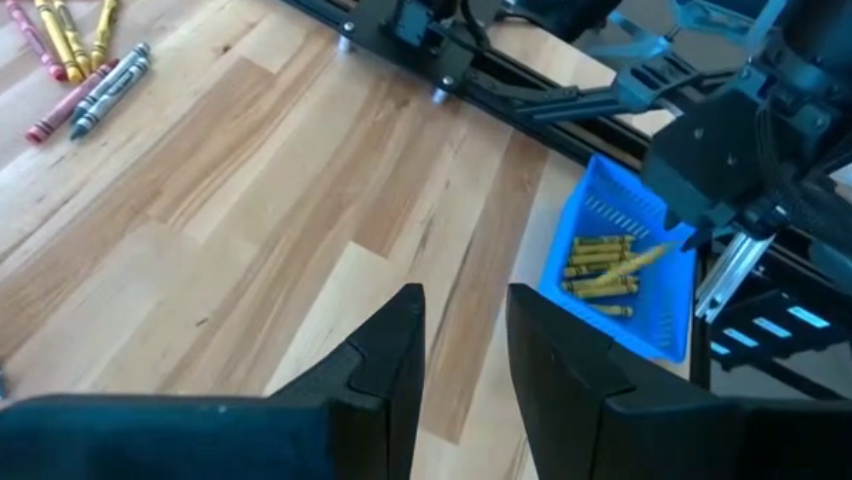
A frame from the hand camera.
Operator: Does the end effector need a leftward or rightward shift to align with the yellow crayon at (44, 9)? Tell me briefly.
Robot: Should be left.
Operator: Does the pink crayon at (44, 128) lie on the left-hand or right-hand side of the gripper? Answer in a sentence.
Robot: The answer is left.
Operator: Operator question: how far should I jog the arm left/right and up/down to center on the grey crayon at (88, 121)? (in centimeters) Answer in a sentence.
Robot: Jog 25.7 cm to the left and 1.4 cm up.
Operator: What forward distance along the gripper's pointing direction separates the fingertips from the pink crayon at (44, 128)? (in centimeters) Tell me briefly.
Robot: Around 22.5 cm forward.
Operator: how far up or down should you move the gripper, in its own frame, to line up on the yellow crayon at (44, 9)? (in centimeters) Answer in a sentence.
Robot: The TCP, moving up or down in the gripper's own frame to center on the yellow crayon at (44, 9), needs to go 9.4 cm up.
